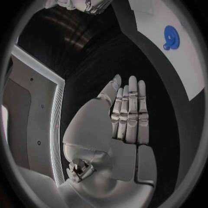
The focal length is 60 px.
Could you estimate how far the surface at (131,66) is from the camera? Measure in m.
0.539 m
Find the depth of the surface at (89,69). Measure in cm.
88.6 cm
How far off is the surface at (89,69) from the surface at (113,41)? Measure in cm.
54.8 cm
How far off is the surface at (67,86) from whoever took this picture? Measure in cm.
117.5 cm
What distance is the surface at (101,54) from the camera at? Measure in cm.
83.0 cm
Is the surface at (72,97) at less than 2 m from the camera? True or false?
True
